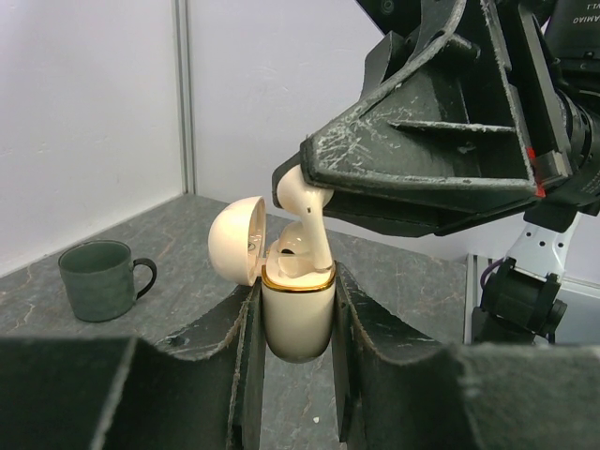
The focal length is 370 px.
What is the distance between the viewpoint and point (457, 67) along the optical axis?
14.2cm

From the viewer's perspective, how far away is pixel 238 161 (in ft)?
3.040

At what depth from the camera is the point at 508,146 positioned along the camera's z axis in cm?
12.9

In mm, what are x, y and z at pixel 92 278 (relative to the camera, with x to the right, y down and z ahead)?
(-279, 69, 477)

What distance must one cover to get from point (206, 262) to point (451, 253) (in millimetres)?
517

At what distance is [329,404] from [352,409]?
15.42 inches

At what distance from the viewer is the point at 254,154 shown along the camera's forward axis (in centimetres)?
90.1

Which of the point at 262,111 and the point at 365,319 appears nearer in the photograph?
the point at 365,319

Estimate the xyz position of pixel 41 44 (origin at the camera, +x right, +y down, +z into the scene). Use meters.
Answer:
(-0.431, -0.297, 0.594)

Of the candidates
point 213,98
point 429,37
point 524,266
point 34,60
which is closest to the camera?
point 429,37

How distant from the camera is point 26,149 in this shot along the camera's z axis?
0.611 meters

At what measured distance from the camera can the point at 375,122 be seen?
0.116 m

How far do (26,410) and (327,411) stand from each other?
441 mm

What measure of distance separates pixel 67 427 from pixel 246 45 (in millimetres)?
891

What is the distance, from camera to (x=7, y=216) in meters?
0.607

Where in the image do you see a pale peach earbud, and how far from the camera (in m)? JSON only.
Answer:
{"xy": [302, 208], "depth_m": 0.105}

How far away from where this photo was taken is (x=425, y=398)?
0.042 m

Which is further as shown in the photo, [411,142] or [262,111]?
[262,111]
